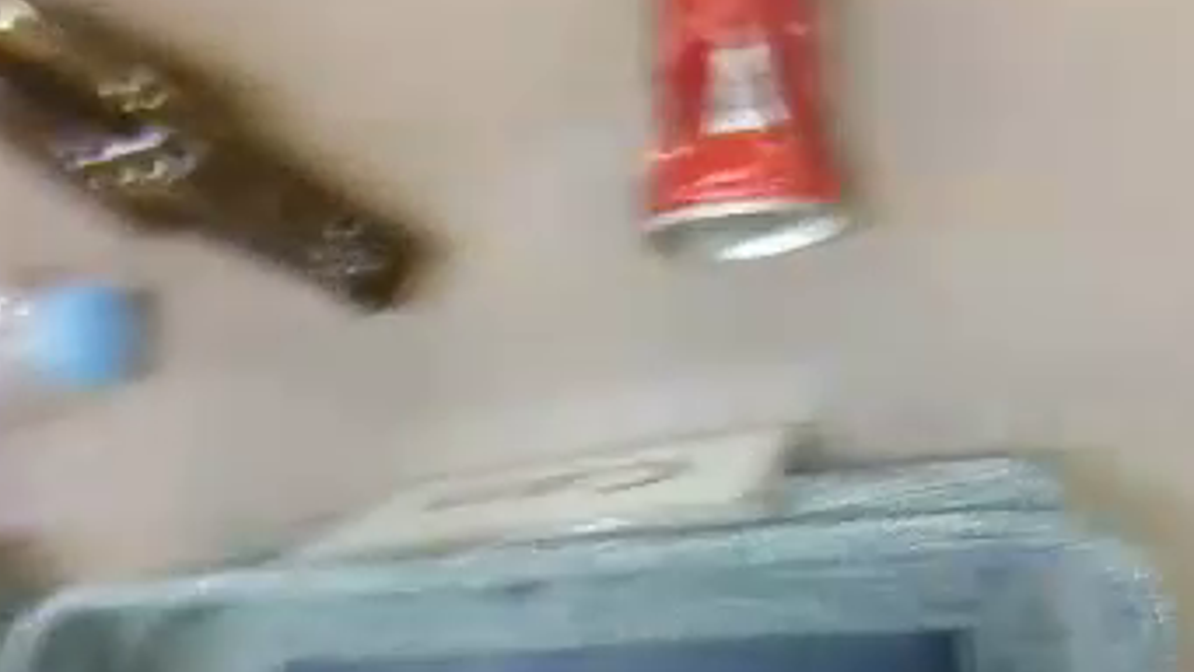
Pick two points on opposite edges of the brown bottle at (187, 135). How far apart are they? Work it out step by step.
True size ~ 4.8 cm
Opposite edges: (132, 220), (219, 88)
Size in the image = sqrt((219 - 132)**2 + (220 - 88)**2) = 158 px
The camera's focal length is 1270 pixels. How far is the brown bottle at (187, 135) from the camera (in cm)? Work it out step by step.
Depth = focal length * true size / size in the image = 1270 * 4.8 / 158 = 38.6 cm
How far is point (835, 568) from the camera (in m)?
0.32
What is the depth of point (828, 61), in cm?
33.2
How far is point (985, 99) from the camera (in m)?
0.32
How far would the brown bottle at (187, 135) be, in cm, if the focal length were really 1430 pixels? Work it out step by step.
Depth = focal length * true size / size in the image = 1430 * 4.8 / 158 = 43.4 cm
